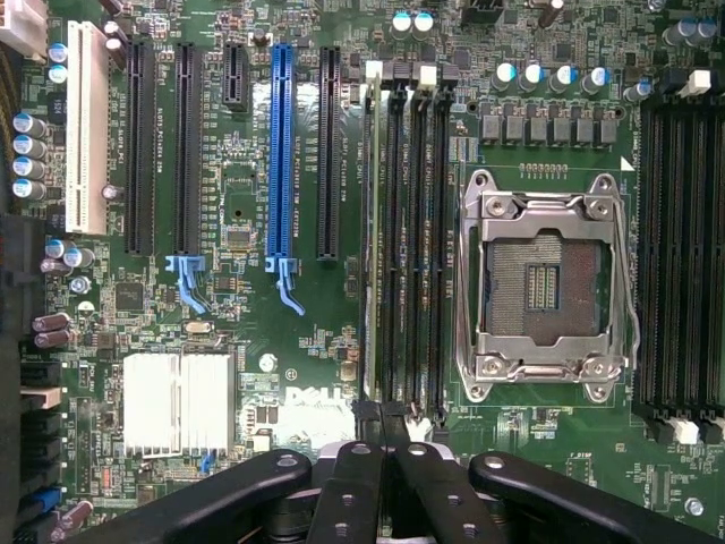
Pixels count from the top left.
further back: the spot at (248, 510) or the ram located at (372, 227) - the ram located at (372, 227)
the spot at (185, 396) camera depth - 18.8 centimeters
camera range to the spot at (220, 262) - 19.6 centimeters
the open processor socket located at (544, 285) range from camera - 19.7 centimeters
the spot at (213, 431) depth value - 18.9 centimeters
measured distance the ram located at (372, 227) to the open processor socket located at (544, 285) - 8.0 centimeters
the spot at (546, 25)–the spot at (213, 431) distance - 23.0 centimeters
